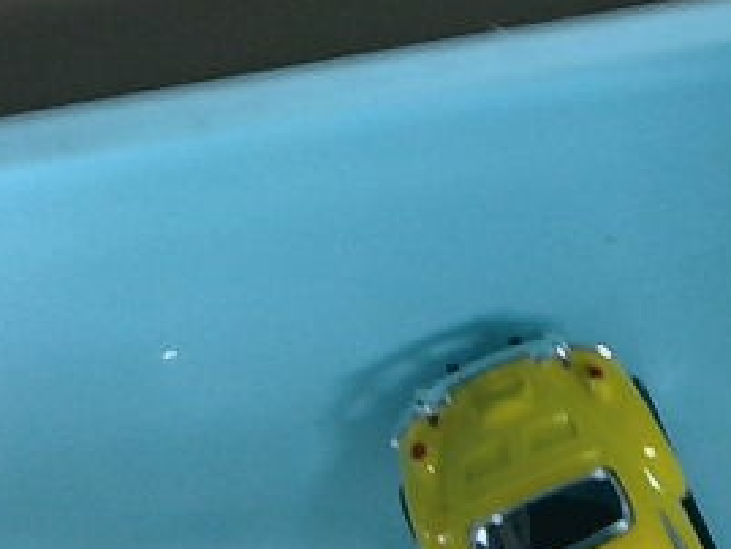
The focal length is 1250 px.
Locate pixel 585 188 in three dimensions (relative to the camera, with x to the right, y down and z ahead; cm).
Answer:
(4.1, -1.6, 23.1)

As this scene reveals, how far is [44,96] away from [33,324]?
43mm

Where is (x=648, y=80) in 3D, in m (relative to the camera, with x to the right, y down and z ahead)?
(0.052, -0.035, 0.225)

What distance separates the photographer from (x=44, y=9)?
0.227m

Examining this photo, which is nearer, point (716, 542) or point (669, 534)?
point (669, 534)

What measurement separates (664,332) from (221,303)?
84mm

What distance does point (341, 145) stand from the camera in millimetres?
231

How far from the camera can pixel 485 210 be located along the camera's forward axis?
9.17 inches

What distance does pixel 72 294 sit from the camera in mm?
241

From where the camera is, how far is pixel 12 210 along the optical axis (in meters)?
0.237

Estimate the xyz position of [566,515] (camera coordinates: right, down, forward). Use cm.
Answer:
(3.5, 4.1, 22.1)

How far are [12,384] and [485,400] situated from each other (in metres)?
0.089

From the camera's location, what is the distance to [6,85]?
0.757 feet

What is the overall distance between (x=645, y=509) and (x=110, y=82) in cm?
12.2

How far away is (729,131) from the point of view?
227 mm

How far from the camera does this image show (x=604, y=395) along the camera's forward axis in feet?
0.744

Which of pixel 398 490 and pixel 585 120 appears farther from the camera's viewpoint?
pixel 398 490

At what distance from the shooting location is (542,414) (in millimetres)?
225

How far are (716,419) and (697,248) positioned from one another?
0.034m
